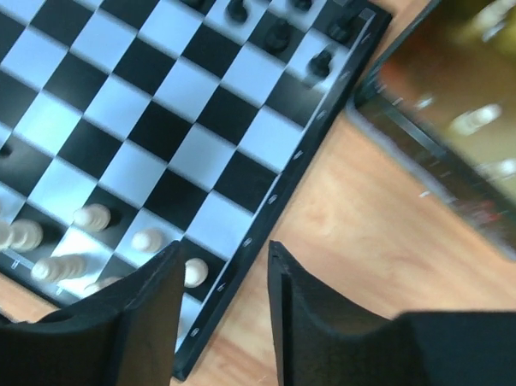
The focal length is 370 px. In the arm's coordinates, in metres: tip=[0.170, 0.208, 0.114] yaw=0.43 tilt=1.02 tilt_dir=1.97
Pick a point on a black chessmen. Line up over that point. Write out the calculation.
Black chessmen: at (277, 38)
Spot straight below the gripper: (223, 253)
Gap right in the image ≈ 0.033 m
Gap up in the image ≈ 0.140 m
Image right, in the arm's axes = (cos(yaw), sin(yaw)) = (cos(0.43), sin(0.43)) = (0.909, 0.417)
Image up, in the arm's axes = (-sin(yaw), cos(yaw)) = (-0.417, 0.909)
Move = gap right * image right + gap up * image up = 0.033 * (0.909, 0.417) + 0.140 * (-0.417, 0.909) = (-0.028, 0.141) m
Goal = tip + move = (0.170, 0.208) + (-0.028, 0.141) = (0.142, 0.349) m
Length of the move = sqrt((-0.028)^2 + 0.141^2) = 0.144 m
Lined up before the move (within 0.02 m)? 0.144 >= 0.02, so no
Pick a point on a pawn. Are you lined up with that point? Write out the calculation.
Pawn: at (197, 269)
Spot straight below the gripper: (223, 253)
Gap right in the image ≈ -0.015 m
Gap up in the image ≈ -0.009 m
Image right, in the arm's axes = (cos(yaw), sin(yaw)) = (cos(0.43), sin(0.43)) = (0.909, 0.417)
Image up, in the arm's axes = (-sin(yaw), cos(yaw)) = (-0.417, 0.909)
Move = gap right * image right + gap up * image up = -0.015 * (0.909, 0.417) + (-0.009) * (-0.417, 0.909) = (-0.010, -0.014) m
Goal = tip + move = (0.170, 0.208) + (-0.010, -0.014) = (0.160, 0.194) m
Length of the move = sqrt((-0.010)^2 + (-0.014)^2) = 0.017 m
Lined up (within 0.02 m)? 0.017 < 0.02, so yes
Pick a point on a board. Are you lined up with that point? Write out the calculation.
Board: at (159, 121)
Spot straight below the gripper: (223, 253)
Gap right in the image ≈ -0.042 m
Gap up in the image ≈ 0.083 m
Image right, in the arm's axes = (cos(yaw), sin(yaw)) = (cos(0.43), sin(0.43)) = (0.909, 0.417)
Image up, in the arm's axes = (-sin(yaw), cos(yaw)) = (-0.417, 0.909)
Move = gap right * image right + gap up * image up = -0.042 * (0.909, 0.417) + 0.083 * (-0.417, 0.909) = (-0.073, 0.058) m
Goal = tip + move = (0.170, 0.208) + (-0.073, 0.058) = (0.097, 0.266) m
Length of the move = sqrt((-0.073)^2 + 0.058^2) = 0.093 m
Lined up (within 0.02 m)? 0.093 >= 0.02, so no
